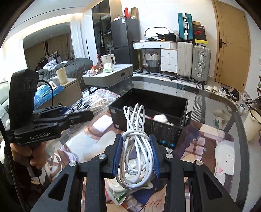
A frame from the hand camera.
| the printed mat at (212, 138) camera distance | 21 centimeters |
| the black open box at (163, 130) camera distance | 19 centimeters |
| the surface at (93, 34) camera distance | 217 centimeters |
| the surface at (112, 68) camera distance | 115 centimeters |
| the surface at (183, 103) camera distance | 25 centimeters |
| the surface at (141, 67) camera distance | 234 centimeters |
